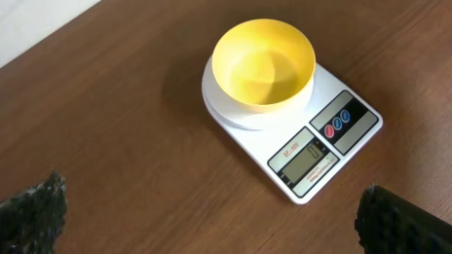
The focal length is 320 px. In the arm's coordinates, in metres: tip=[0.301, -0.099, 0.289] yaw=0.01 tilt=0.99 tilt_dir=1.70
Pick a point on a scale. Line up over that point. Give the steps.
Scale: pixel (333, 131)
Spot straight below the gripper: (260, 250)
Gap right in the image ≈ 0.095 m
Gap up in the image ≈ 0.128 m
Image right, in the arm's axes = (cos(yaw), sin(yaw)) = (cos(0.01), sin(0.01)) = (1.000, 0.010)
Image up, in the arm's axes = (-sin(yaw), cos(yaw)) = (-0.010, 1.000)
Move = gap right * image right + gap up * image up = 0.095 * (1.000, 0.010) + 0.128 * (-0.010, 1.000) = (0.094, 0.129) m
Target = tip + move = (0.301, -0.099) + (0.094, 0.129) = (0.395, 0.030) m
Length of the move = sqrt(0.094^2 + 0.129^2) = 0.160 m
Already lined up (within 0.02 m)? 0.160 >= 0.02, so no
